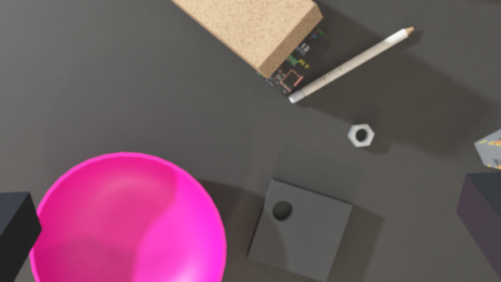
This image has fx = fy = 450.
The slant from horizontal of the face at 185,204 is 31°.
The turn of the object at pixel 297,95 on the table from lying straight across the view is 30°.
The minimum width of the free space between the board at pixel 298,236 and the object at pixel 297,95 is 71 mm.
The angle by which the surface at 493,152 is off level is 90°.
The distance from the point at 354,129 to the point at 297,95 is 60 mm.
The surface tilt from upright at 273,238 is 90°.
